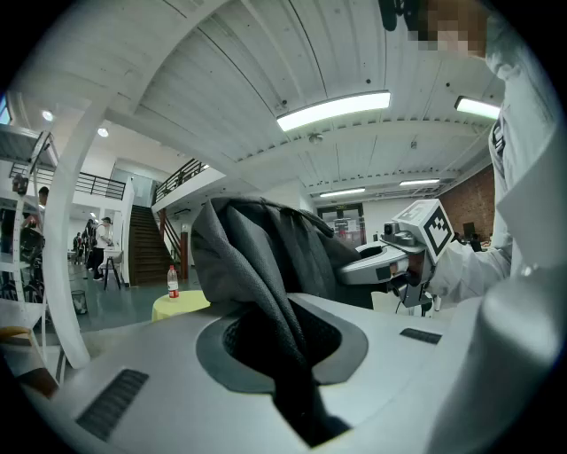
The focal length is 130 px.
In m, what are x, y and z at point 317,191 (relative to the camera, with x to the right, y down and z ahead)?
(1.049, -1.034, 3.788)

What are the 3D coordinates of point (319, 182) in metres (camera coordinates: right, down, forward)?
(1.055, -1.267, 3.589)

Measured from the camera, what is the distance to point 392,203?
4.120m

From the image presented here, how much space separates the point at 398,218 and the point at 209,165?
2.658 metres

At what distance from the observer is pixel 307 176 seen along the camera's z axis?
10.485ft

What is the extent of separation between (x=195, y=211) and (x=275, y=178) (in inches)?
135.83

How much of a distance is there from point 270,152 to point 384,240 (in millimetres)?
2416

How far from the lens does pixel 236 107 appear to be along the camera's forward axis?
1276 mm

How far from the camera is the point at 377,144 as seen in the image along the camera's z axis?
1.888m

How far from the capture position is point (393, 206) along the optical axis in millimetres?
4093

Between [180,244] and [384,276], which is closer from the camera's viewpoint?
[384,276]

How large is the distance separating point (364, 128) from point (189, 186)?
13.577 ft

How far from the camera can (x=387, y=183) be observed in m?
3.037

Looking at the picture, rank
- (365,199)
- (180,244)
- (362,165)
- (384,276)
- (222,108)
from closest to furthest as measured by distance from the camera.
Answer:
(384,276)
(222,108)
(362,165)
(180,244)
(365,199)

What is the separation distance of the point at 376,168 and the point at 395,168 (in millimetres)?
547

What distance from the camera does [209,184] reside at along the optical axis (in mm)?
2848

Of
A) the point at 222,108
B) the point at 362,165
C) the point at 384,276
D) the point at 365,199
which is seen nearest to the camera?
the point at 384,276

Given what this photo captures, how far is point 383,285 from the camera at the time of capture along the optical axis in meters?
0.159

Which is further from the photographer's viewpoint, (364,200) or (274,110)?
(364,200)

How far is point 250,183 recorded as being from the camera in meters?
2.992

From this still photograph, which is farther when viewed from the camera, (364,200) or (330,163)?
(364,200)

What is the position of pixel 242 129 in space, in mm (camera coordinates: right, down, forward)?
(-579, -1425, 1663)

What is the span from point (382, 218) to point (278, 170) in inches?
162.28
